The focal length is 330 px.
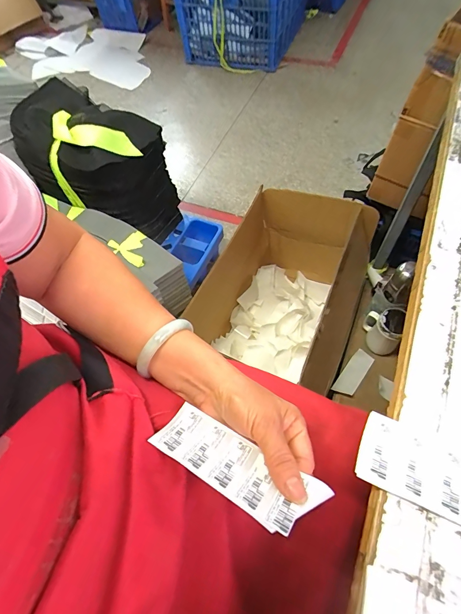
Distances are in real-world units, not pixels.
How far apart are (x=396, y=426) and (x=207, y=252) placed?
0.98 meters

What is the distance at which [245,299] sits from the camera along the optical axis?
3.651 feet

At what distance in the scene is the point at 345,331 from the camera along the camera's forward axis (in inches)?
44.14

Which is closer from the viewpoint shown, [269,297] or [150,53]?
[269,297]

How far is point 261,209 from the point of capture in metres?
1.02

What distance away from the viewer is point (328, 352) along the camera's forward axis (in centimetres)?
116.5

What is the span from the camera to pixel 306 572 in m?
0.32

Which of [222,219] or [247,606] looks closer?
[247,606]

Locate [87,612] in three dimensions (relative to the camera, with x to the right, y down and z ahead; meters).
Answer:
(-0.084, 0.180, 0.195)

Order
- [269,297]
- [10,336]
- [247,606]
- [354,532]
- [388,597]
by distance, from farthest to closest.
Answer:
1. [269,297]
2. [354,532]
3. [247,606]
4. [388,597]
5. [10,336]

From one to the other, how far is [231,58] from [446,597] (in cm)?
232.8

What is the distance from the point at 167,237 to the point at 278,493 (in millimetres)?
1059

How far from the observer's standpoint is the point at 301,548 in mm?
324

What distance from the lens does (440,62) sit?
0.70 m

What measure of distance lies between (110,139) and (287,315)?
0.72 meters

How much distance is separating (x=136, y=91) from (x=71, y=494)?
2.19 m

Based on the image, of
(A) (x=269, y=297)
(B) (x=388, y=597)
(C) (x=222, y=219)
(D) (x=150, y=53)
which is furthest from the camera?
(D) (x=150, y=53)

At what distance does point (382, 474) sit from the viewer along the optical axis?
0.26 m

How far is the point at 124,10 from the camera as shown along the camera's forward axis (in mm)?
2019

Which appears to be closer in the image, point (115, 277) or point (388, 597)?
point (388, 597)

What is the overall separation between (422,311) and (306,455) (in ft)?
0.59

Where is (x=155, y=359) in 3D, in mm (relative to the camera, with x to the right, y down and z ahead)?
(-71, 51, 318)

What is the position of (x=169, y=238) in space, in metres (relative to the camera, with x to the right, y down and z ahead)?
(-0.221, -0.248, 1.198)
